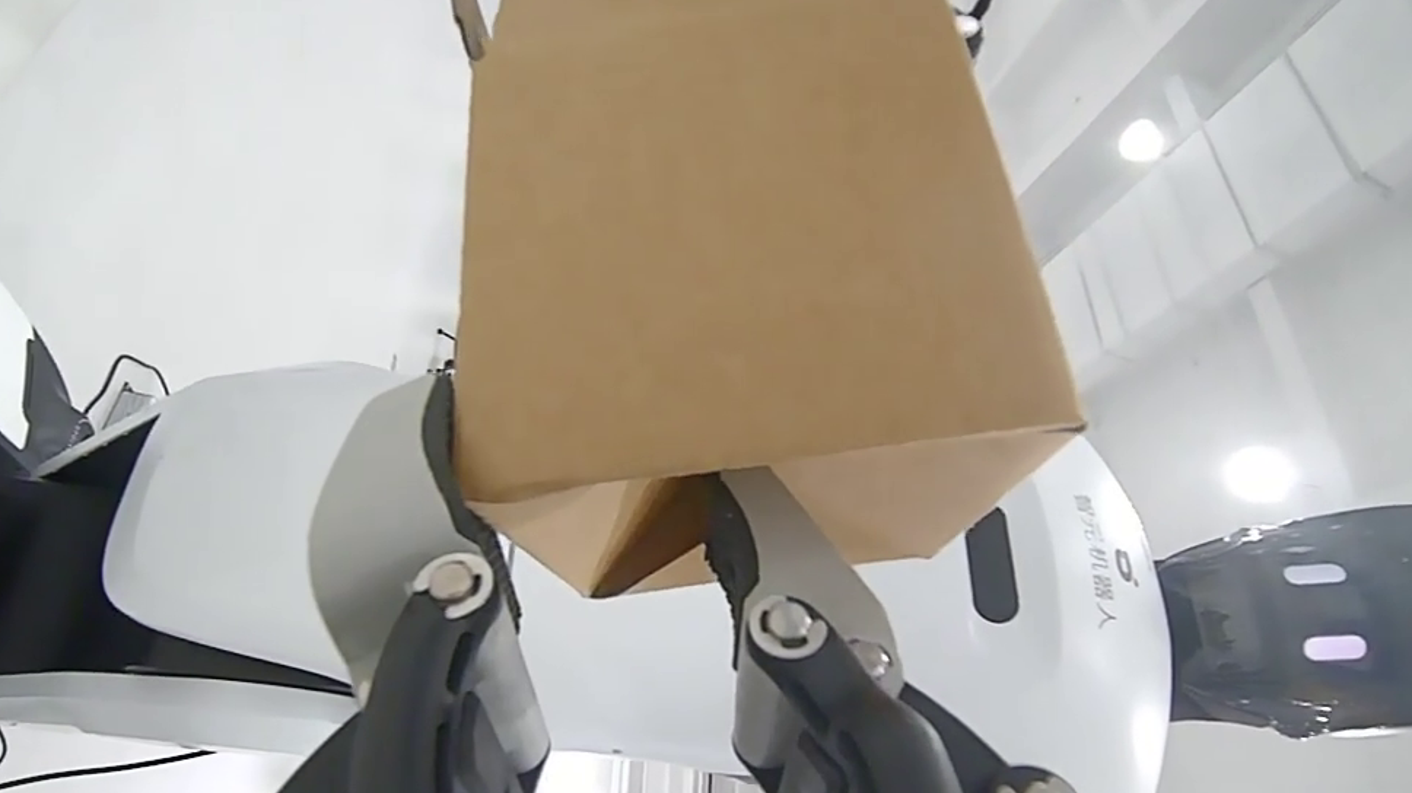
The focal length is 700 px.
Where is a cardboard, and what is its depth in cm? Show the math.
Position in the image: (743, 233)
Endpoints: (462, 282), (1016, 214)
Size in pixels = √((1016 − 462)² + (282 − 214)²) = 558 px
Real size ≈ 8.2 cm
Depth = focal length × real size ÷ size in pixels = 700 × 8.2 ÷ 558 = 10.3 cm
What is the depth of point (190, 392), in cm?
37.6
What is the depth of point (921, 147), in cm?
10.5
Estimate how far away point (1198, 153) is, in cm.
448.6
